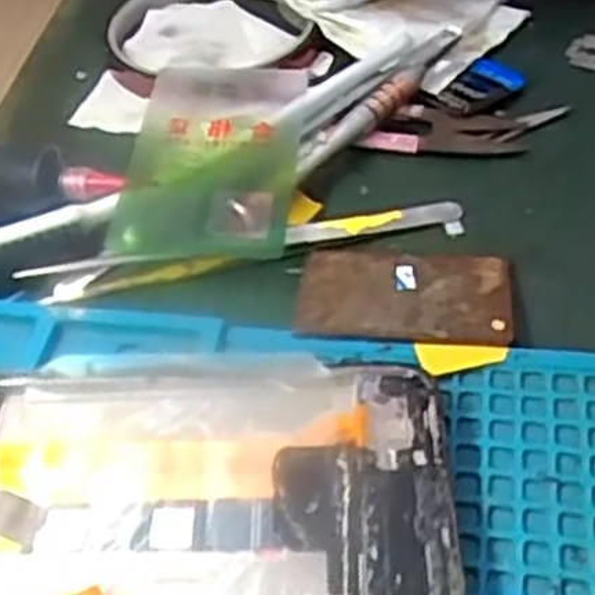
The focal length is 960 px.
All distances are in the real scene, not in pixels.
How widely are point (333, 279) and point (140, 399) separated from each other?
68mm

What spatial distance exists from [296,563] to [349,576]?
0.040 ft

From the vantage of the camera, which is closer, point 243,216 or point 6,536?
point 6,536

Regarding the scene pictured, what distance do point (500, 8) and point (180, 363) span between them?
21.2 cm

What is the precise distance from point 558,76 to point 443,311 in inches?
4.94

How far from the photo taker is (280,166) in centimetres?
30.6

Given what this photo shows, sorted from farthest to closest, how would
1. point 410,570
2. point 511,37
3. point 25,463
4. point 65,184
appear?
point 511,37 → point 65,184 → point 25,463 → point 410,570

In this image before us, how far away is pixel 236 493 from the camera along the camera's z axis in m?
0.231

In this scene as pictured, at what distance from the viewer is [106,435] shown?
0.798 feet

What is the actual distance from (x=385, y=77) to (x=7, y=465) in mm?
182

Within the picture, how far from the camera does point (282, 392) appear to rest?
247mm

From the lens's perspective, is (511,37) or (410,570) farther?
(511,37)

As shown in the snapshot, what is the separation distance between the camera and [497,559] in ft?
0.730

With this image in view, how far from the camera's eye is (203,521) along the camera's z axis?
22.7 cm

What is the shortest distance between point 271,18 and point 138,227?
0.134 meters

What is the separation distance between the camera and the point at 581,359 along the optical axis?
25.6cm

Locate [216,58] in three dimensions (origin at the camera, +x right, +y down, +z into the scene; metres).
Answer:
(-0.032, -0.094, 0.373)

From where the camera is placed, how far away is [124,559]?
0.728ft

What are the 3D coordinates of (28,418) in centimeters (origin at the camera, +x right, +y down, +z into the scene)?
(-6.8, 3.0, 24.7)

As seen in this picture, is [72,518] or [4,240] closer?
[72,518]

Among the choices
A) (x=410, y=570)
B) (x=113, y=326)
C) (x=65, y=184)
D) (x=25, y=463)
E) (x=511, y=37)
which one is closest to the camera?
(x=410, y=570)

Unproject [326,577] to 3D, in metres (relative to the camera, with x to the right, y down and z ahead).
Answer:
(0.006, 0.060, 0.216)

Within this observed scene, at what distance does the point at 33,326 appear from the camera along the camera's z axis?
0.907ft
